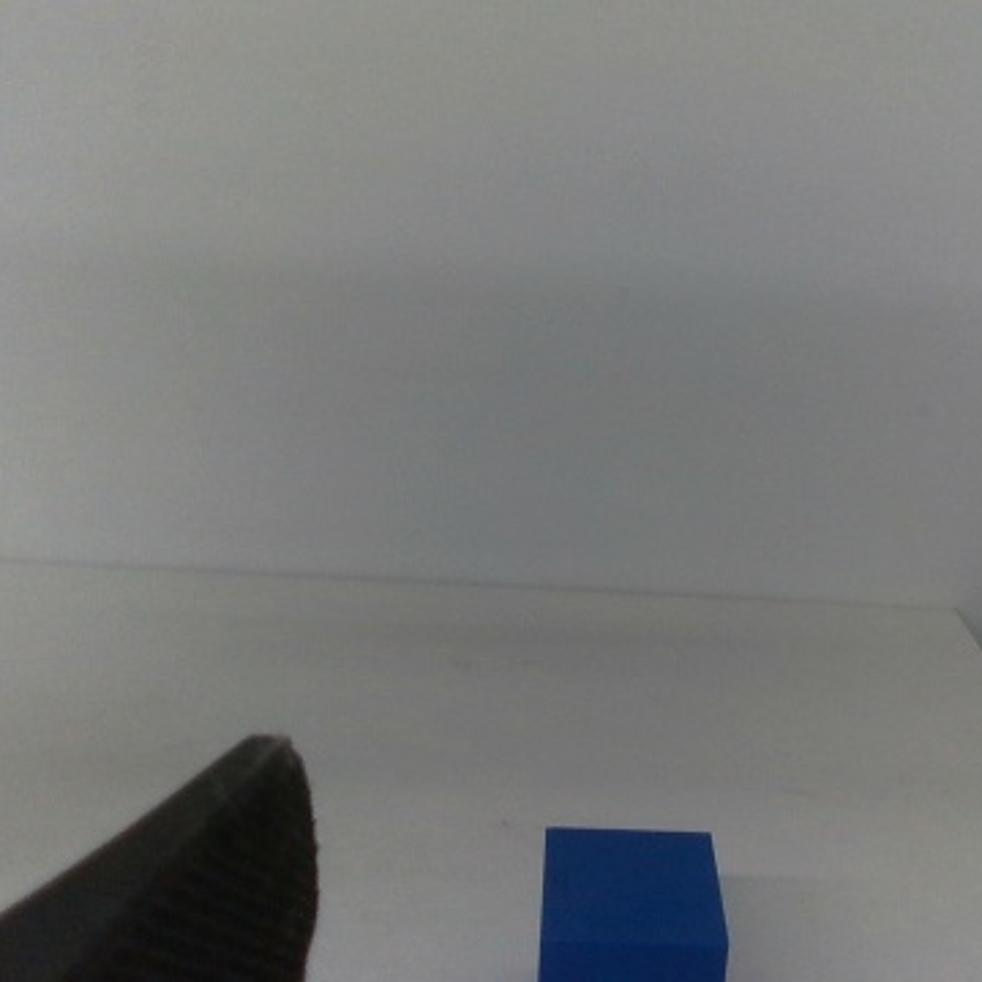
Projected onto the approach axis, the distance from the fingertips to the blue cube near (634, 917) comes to 174 mm.
